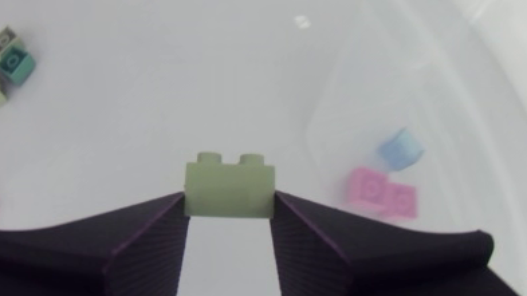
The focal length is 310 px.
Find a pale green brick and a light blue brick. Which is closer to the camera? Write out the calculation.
Pale green brick: pixel (228, 186), depth ≈ 10.0 cm
Light blue brick: pixel (398, 148), depth ≈ 14.6 cm
Comparison: 10.0 < 14.6
Answer: pale green brick
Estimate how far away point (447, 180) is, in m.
0.247
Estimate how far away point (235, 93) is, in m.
0.286
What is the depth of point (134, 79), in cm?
27.8
